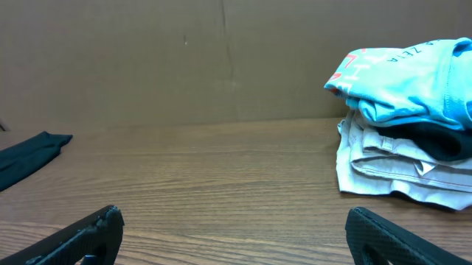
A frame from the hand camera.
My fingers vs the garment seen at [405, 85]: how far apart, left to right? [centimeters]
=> 21.7 centimeters to the right, approximately.
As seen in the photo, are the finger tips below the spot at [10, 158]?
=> Yes.
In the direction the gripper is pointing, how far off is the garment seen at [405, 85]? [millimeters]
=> Still 228 millimeters.
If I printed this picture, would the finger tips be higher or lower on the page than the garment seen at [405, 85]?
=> The finger tips are lower in the picture.
